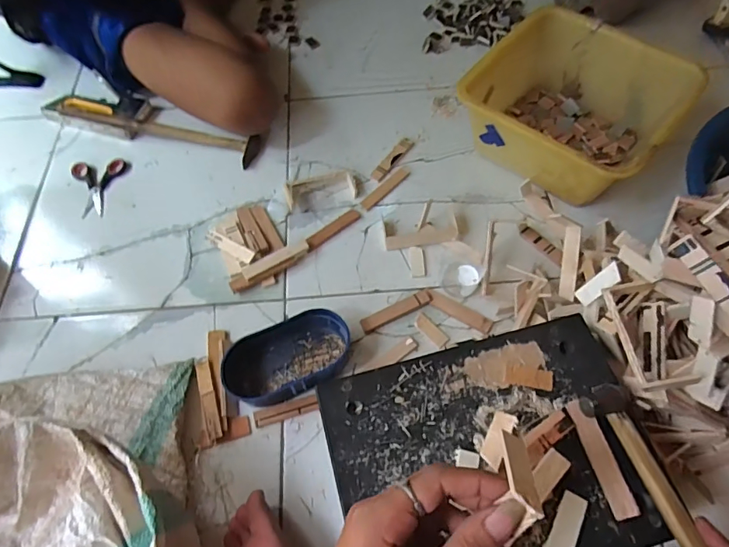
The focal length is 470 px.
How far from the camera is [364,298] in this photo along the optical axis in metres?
0.638

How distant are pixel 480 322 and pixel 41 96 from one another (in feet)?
2.797

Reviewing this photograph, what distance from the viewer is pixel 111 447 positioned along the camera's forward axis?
17.21 inches

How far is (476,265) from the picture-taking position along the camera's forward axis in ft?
2.142

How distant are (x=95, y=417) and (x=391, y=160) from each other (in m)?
0.536

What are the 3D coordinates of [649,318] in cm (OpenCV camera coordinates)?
(28.6, 4.6, 47.4)

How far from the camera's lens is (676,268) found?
16.61 inches

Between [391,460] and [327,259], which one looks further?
[327,259]

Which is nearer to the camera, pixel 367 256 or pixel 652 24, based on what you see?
pixel 367 256

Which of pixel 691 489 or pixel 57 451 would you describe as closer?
pixel 57 451

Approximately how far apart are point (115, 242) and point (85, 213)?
0.073 metres

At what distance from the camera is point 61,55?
0.887 m

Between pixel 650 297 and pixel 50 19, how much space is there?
0.936 meters

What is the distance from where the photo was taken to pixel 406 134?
0.774m

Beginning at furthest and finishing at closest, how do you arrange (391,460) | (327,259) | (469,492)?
1. (327,259)
2. (391,460)
3. (469,492)

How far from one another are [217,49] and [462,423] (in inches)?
24.33

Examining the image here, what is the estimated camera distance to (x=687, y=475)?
0.501 metres

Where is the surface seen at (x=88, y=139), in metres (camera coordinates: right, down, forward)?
(-0.458, -0.223, 0.786)

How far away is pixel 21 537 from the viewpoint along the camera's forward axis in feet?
1.436

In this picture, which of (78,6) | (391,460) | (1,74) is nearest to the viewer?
(391,460)

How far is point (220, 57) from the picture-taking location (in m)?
0.694

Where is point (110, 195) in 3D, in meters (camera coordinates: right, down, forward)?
(-0.397, -0.122, 0.740)

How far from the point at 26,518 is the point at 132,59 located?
2.088 ft
